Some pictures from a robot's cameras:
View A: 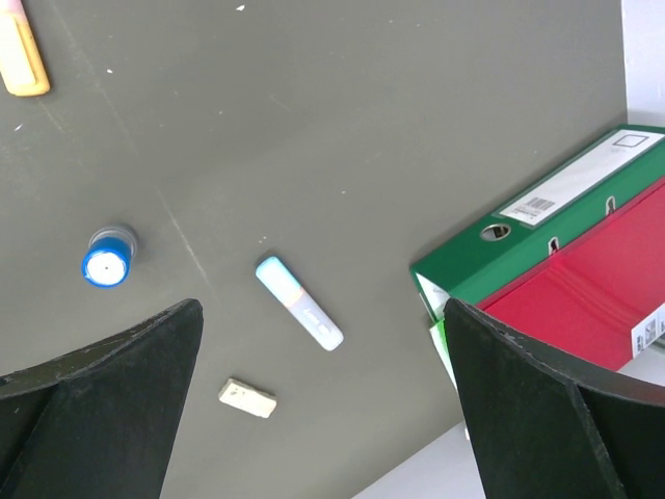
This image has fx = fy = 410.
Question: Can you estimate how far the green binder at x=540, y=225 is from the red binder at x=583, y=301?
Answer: 0.123 metres

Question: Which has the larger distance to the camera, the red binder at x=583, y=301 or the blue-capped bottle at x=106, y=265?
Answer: The red binder

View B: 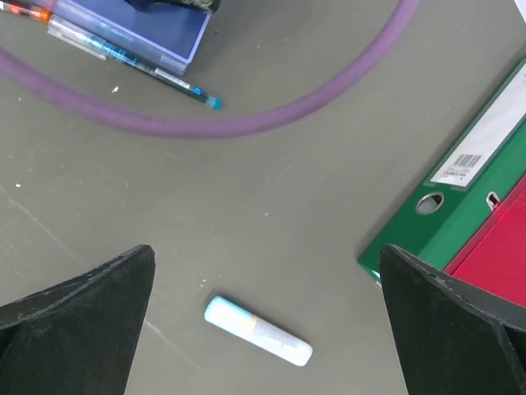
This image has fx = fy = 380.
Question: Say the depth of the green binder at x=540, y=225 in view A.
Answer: 0.392 metres

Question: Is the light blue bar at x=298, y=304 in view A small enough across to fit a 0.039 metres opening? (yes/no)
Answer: Yes

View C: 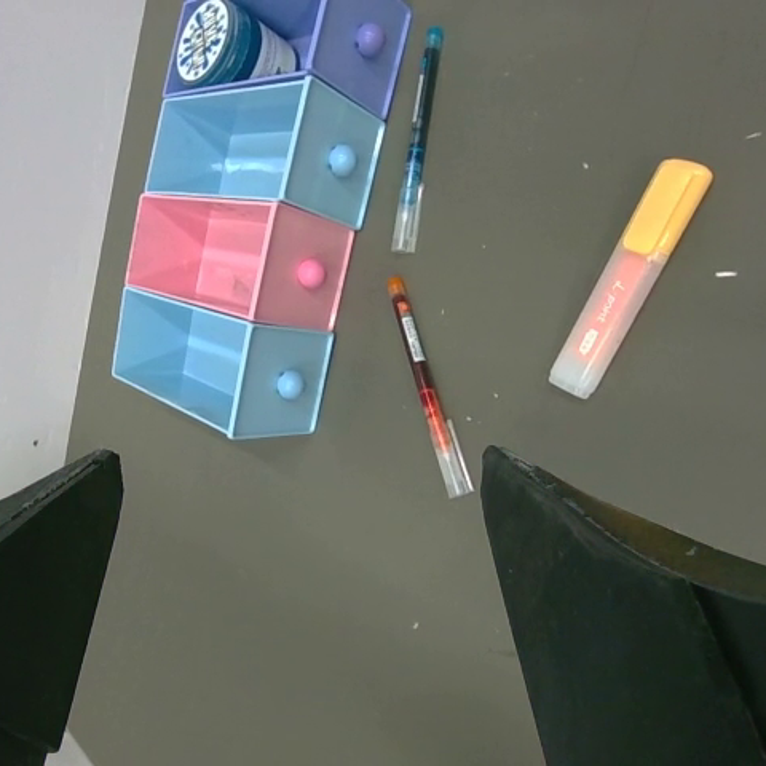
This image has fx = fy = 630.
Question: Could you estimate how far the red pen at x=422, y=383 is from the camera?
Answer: 0.377 metres

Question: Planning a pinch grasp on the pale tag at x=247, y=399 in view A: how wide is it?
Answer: 0.024 metres

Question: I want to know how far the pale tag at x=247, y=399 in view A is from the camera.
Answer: 0.389 metres

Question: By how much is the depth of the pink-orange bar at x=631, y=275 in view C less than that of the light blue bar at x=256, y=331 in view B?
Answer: 0.059 metres

